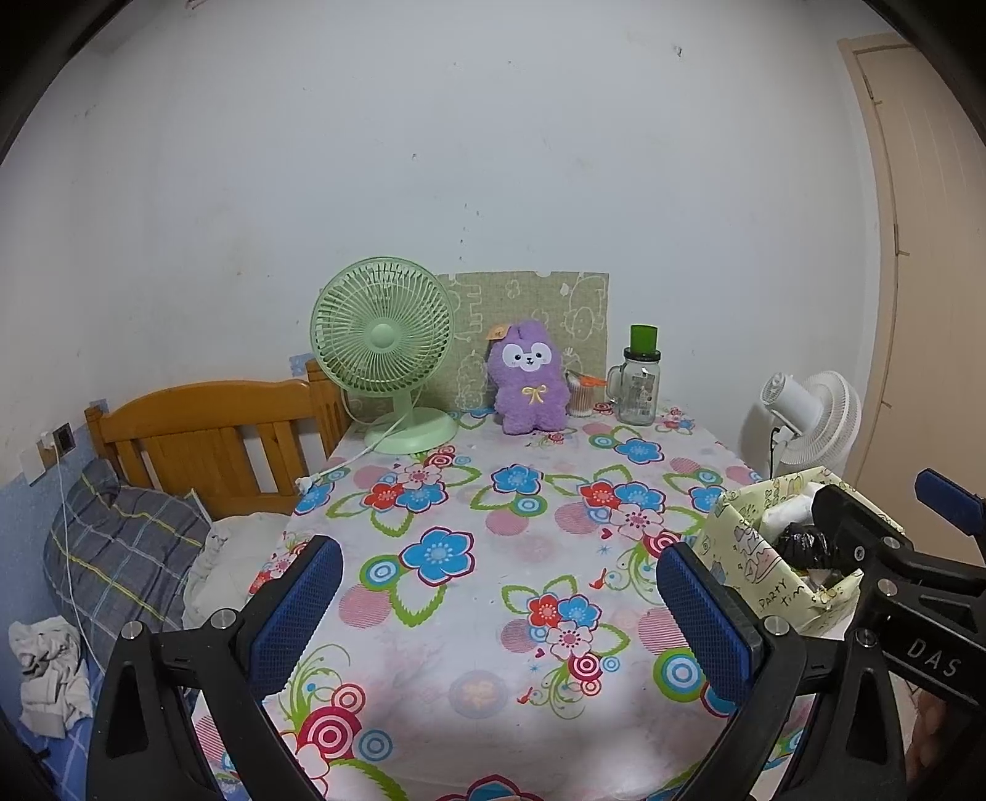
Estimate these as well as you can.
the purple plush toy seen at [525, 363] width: 12.4 cm.
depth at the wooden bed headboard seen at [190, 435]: 71.8 cm.
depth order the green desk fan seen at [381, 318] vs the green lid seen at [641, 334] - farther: The green lid.
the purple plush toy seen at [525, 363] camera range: 67.8 cm.
